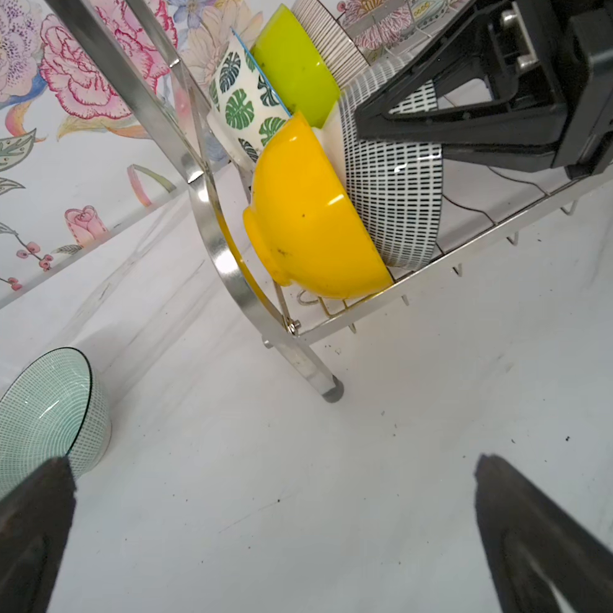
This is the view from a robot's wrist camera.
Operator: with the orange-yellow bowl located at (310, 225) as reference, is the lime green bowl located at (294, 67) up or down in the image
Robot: up
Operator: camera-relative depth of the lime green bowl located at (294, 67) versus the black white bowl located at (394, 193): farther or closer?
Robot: farther
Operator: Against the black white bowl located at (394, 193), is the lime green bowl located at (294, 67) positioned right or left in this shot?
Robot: left
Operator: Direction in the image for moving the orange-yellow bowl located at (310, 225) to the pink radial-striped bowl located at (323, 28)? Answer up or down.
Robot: up
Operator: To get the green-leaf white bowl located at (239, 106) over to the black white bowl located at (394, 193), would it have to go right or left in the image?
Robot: right
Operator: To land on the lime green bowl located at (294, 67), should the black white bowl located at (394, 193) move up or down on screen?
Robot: up
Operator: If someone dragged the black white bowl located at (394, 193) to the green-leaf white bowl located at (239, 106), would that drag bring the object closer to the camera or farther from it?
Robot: farther
